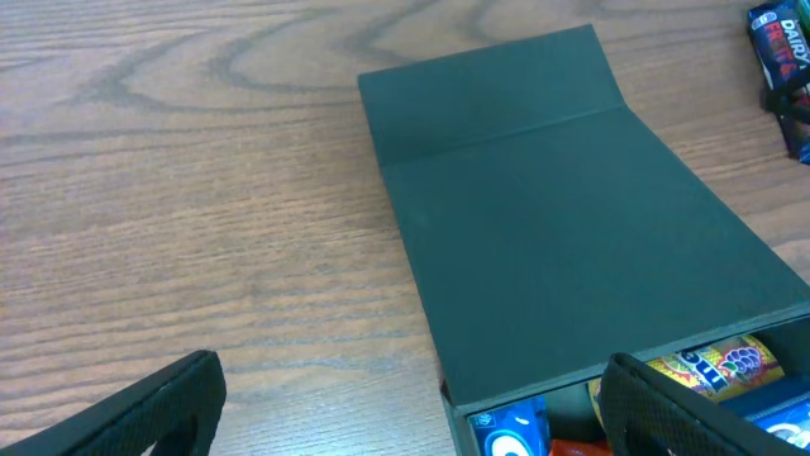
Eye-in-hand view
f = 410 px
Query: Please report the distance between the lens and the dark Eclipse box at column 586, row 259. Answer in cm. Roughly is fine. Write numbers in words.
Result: Twenty-four centimetres.
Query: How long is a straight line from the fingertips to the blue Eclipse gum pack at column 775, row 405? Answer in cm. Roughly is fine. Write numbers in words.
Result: Twenty-two centimetres.
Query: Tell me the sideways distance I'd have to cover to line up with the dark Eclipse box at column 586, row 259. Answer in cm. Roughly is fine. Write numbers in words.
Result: Eleven centimetres to the right.
